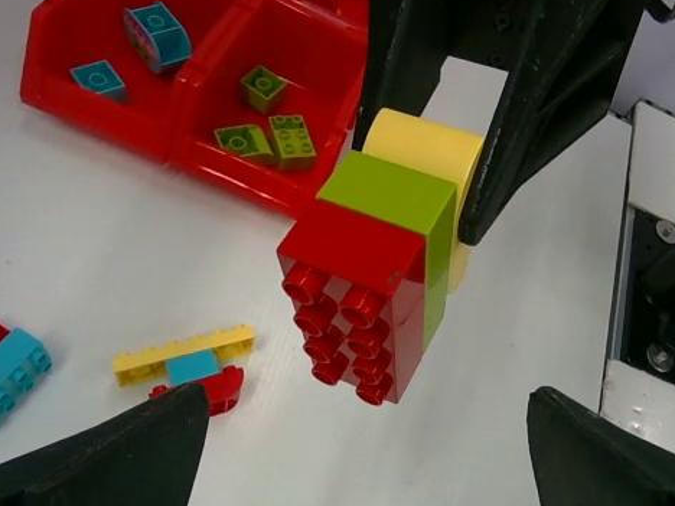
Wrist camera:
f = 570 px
The vertical direction in the picture that takes the red lego at 352,265 to the lime green brick at 247,140 is up.
To reach the red lego at 352,265, the lime green brick at 247,140 would have to move horizontally in the image, toward the right.
Compared with the lime green brick at 247,140, the red lego at 352,265 is, in distance from the camera, closer.
